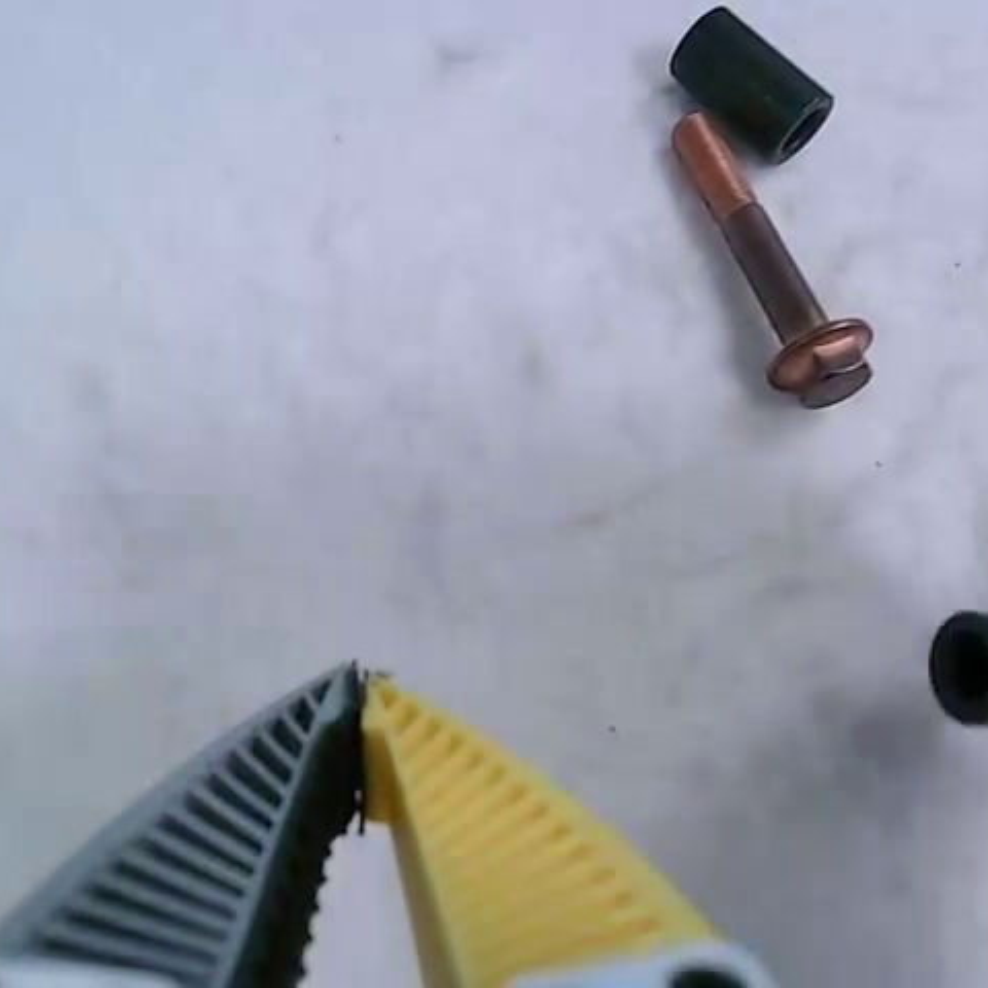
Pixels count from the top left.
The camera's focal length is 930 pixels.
<question>What's the z-distance of the copper bolt @ column 772, row 256 from the camera?</question>
<answer>approximately 19.1 cm</answer>
<question>What's the biggest dimension of the black sleeve @ column 748, row 85?</question>
<answer>approximately 3.6 cm</answer>
